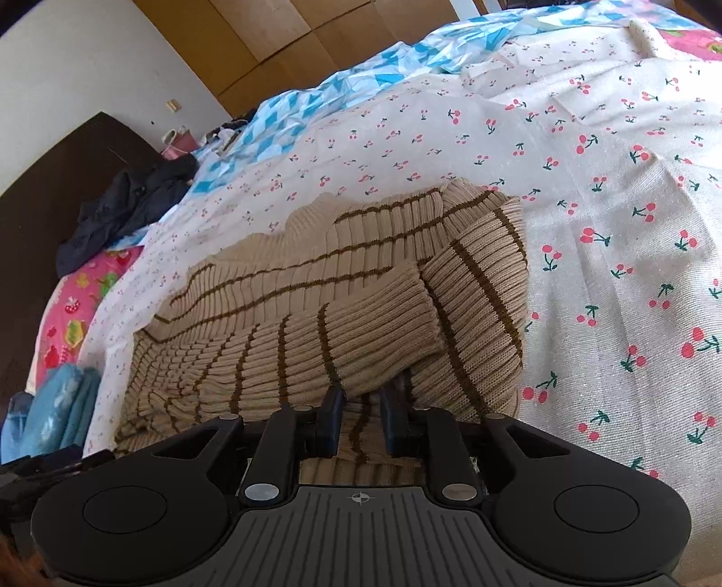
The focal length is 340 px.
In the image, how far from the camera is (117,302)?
0.569 meters

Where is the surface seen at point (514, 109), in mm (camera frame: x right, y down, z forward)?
(126, -168, 221)

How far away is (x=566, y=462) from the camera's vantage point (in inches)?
2.37

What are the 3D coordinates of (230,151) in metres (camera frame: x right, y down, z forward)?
(-0.438, -0.540, 0.973)

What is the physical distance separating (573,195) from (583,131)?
53 mm

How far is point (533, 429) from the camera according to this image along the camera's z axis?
0.077 meters

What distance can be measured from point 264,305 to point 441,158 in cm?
19.1

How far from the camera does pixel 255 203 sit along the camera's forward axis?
40.4 centimetres

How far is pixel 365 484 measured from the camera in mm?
133

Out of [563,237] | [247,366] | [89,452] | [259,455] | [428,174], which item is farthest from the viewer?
[89,452]

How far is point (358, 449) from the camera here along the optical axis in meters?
0.144

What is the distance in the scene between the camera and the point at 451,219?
0.648ft

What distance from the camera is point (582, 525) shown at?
41 millimetres

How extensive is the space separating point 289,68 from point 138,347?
214.9cm

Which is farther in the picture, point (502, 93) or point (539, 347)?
point (502, 93)

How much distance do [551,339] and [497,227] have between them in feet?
0.200

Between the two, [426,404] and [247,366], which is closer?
[426,404]

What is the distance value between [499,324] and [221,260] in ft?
0.848

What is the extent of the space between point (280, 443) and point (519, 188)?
0.214 meters

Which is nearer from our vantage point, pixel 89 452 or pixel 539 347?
pixel 539 347

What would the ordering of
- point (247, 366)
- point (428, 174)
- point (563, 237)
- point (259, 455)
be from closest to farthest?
point (259, 455) → point (563, 237) → point (247, 366) → point (428, 174)

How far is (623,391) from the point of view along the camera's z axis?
102 millimetres

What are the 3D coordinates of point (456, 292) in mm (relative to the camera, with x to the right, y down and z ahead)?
(46, -10, 159)
